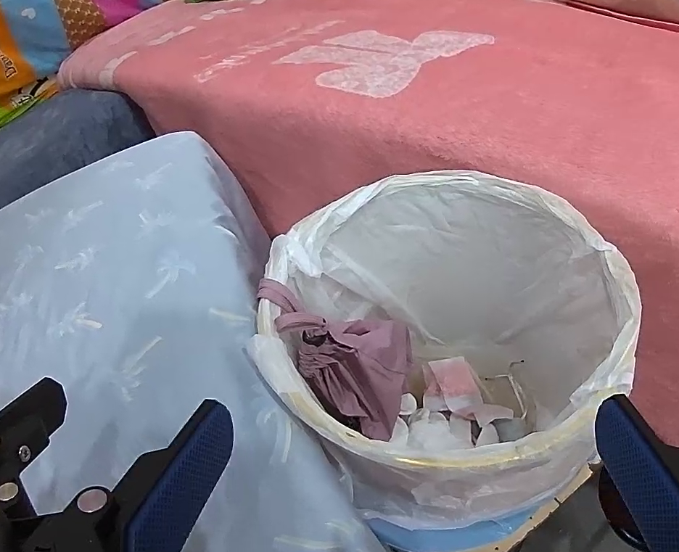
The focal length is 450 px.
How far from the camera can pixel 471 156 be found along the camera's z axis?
0.36 meters

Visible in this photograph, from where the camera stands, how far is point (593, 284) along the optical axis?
29.1cm

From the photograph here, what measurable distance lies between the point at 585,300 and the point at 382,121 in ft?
0.80

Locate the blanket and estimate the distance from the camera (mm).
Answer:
[556, 143], 342 mm

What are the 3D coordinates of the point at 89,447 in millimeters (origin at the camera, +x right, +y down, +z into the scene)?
(-164, 106, 240)

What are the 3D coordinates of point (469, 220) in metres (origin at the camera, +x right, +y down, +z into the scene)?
(0.112, -0.049, 0.376)

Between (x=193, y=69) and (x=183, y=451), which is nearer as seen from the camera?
(x=183, y=451)

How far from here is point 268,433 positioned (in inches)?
9.25

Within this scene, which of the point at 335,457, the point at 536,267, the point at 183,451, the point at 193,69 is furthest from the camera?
the point at 193,69

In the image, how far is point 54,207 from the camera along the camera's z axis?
468 mm

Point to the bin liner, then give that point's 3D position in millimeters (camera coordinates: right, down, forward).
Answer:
(483, 258), at (130, -16, 393)

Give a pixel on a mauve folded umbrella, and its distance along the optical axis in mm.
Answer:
[360, 368], 319 mm

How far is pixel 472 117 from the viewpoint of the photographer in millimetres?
389

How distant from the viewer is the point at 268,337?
261mm

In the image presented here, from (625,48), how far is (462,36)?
25.6cm

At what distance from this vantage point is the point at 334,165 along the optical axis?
1.526 feet

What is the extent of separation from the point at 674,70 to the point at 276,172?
565 mm

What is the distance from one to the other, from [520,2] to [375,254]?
0.68 m

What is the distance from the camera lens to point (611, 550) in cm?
68.9

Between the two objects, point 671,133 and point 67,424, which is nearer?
point 67,424
